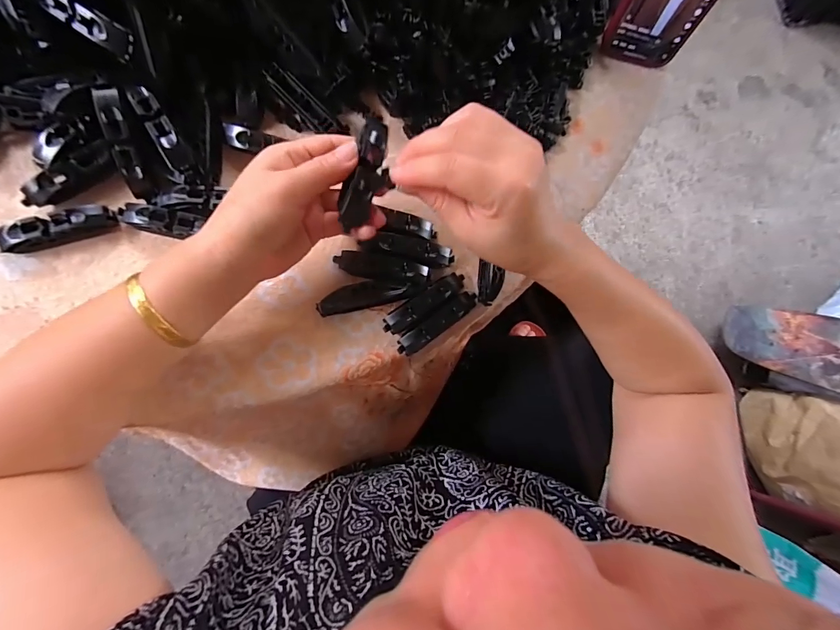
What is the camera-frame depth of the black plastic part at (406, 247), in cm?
31.7
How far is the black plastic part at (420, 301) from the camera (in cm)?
31.6
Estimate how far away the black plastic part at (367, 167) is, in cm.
25.0
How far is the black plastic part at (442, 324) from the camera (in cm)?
31.7
